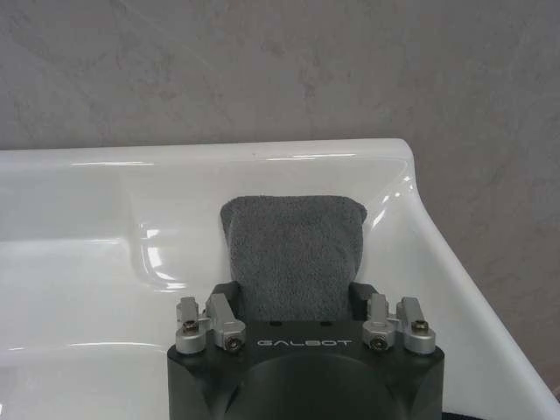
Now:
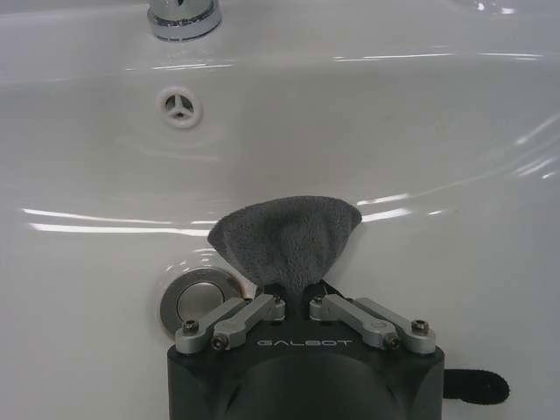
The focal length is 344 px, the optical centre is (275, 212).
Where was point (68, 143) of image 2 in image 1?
out of view
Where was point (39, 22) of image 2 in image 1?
out of view
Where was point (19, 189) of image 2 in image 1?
out of view
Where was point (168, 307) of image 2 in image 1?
out of view
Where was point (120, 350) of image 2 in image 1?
out of view
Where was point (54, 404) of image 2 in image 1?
out of view
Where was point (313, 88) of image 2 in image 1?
out of view
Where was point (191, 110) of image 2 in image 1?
out of view
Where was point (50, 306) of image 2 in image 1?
out of view
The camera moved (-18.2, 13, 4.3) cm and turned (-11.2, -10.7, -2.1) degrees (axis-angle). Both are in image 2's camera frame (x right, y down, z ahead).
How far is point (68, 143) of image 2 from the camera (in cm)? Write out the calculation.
In image 1: out of view, so can't triangulate
Estimated depth ~ 24.4 cm
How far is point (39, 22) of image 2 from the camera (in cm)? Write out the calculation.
In image 1: out of view, so can't triangulate
Estimated depth ~ 26.9 cm
